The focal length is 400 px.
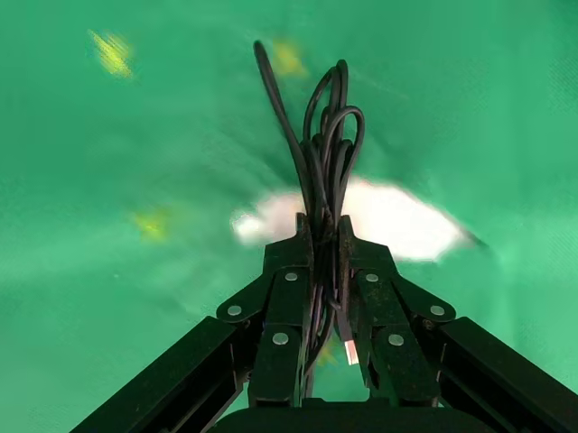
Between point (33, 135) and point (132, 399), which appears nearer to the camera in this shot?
point (132, 399)

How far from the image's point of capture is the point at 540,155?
0.196 m

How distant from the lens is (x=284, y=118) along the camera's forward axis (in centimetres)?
17.5

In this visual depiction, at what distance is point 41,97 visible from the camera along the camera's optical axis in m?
0.167

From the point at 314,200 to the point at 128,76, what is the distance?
3.79 inches

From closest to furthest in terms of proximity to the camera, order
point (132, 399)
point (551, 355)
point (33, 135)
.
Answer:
1. point (132, 399)
2. point (33, 135)
3. point (551, 355)

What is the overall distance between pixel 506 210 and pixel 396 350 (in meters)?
0.148

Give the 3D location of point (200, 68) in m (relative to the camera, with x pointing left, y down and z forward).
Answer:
(0.039, -0.064, 0.172)

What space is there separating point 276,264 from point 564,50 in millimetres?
184

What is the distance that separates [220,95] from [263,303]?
10.7 centimetres

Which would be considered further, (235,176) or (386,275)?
(235,176)

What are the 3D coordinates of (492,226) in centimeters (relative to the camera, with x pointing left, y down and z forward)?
(-10.4, 0.5, 19.7)

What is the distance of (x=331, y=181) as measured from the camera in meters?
0.153

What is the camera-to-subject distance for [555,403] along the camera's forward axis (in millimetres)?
70

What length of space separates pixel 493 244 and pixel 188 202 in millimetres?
153

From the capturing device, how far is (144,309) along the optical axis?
0.182 meters

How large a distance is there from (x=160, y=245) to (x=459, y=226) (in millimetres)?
145

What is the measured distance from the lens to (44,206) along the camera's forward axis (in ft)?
0.564

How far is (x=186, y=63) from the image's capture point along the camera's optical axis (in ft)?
0.562

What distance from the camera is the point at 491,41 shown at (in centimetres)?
18.7

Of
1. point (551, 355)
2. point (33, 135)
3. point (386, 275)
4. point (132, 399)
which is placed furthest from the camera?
point (551, 355)

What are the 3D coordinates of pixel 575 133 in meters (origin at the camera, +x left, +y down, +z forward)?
(-0.147, -0.043, 0.197)
